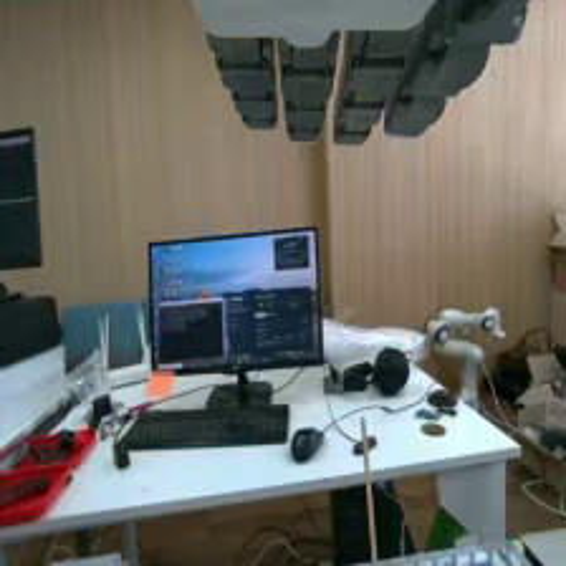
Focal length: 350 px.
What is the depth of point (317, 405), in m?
1.021
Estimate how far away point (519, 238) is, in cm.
287.8
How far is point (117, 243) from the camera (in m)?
2.650
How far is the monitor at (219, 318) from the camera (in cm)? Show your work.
Actual size ≈ 52.5 cm
Opposite edges: (150, 323), (319, 312)
Size in the image = √((319 - 150)² + (323 - 312)²) = 169 px
Depth = focal length · actual size / size in the image = 350 · 52.5 / 169 = 108.7 cm
